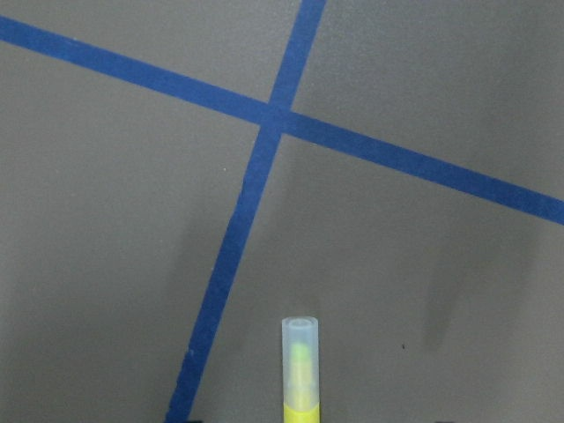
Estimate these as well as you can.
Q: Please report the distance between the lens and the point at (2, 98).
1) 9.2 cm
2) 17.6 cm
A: 2)
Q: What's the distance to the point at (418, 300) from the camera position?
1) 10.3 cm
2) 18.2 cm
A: 2)
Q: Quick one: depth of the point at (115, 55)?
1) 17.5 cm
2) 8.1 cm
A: 1)
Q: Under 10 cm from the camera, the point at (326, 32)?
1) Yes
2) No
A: 2)
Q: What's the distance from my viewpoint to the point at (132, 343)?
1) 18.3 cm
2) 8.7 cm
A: 1)
